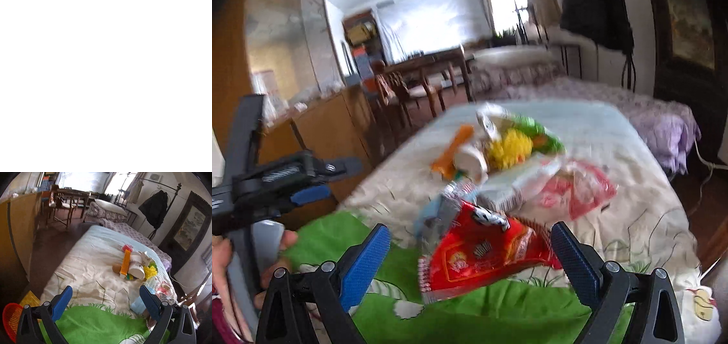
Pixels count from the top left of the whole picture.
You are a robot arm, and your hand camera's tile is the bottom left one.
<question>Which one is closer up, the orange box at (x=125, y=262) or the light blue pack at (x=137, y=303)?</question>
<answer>That would be the light blue pack.</answer>
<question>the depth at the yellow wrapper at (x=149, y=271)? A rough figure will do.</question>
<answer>Roughly 0.25 m.</answer>
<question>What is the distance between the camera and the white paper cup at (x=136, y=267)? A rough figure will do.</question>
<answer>Approximately 0.25 m.</answer>
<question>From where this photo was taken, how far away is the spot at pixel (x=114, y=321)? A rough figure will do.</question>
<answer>It's about 0.13 m away.</answer>
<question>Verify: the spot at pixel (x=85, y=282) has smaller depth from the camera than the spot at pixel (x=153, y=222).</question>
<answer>Yes.</answer>
